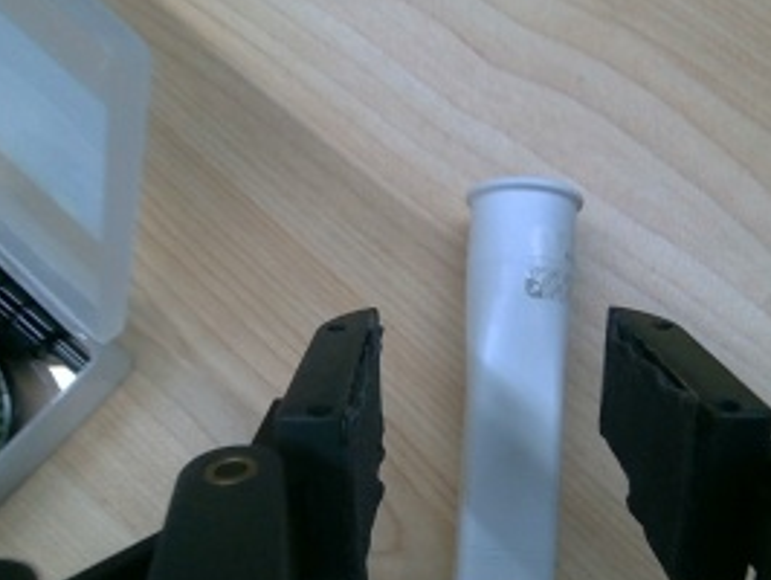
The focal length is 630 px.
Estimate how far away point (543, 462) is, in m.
0.13
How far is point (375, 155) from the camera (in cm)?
16.1
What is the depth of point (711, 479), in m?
0.07
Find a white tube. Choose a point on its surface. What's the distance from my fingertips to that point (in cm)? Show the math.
Where the fingertips would meet: pixel (489, 349), depth ≈ 11.2 cm
White tube: pixel (517, 401), depth ≈ 13.0 cm
Forward = object depth - fingertip depth = 13.0 - 11.2 = 1.8 cm
Right of the fingertips ≈ 0.7 cm
Down from the fingertips ≈ 1.2 cm
Straight-line distance = sqrt(forward^2 + right^2 + down^2) = sqrt(1.8^2 + 0.7^2 + 1.2^2) = 2.3 cm
